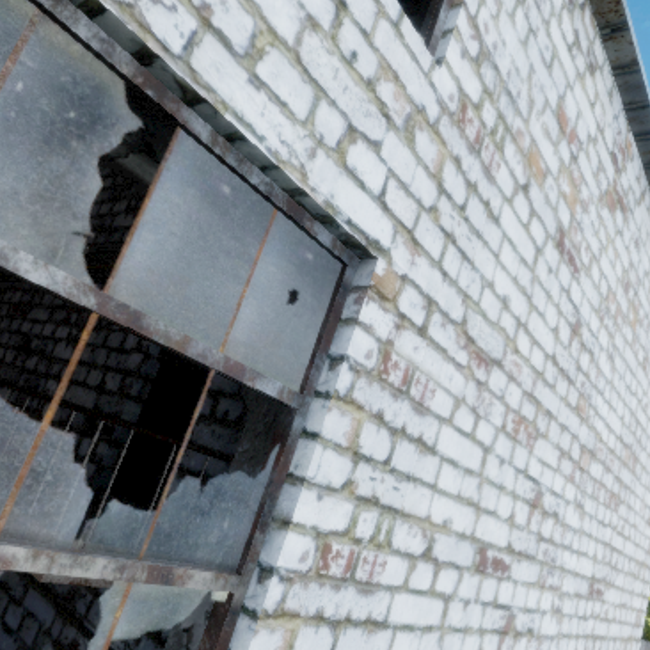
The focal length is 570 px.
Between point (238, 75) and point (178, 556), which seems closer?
point (238, 75)

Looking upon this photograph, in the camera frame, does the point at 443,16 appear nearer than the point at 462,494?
Yes

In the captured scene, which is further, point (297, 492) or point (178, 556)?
point (178, 556)

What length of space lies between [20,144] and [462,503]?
42.6ft

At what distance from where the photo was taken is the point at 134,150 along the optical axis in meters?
3.30

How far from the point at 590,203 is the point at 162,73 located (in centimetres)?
542

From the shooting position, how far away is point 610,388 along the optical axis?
754 centimetres

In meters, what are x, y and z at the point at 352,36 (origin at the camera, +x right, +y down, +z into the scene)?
(0.17, -1.64, 3.33)

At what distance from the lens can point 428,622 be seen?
437cm

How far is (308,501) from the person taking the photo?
3.27 meters

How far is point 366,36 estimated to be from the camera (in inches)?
135

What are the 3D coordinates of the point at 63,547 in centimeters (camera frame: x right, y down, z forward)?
(-114, 98, 247)

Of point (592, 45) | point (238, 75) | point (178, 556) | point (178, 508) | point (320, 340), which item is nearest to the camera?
point (238, 75)

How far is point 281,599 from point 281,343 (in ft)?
6.29

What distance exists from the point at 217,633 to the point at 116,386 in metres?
3.98

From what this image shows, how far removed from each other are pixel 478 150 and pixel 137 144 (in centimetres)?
259

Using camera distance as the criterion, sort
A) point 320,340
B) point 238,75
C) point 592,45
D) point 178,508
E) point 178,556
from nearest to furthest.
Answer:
point 238,75
point 320,340
point 178,556
point 178,508
point 592,45

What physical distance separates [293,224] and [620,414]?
6.73 m

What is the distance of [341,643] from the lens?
3575 millimetres

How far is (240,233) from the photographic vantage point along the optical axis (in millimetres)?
3938

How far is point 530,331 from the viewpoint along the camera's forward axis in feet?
17.9

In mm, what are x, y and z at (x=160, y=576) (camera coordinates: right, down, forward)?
(-795, 1231, 2738)

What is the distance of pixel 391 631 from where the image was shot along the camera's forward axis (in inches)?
157
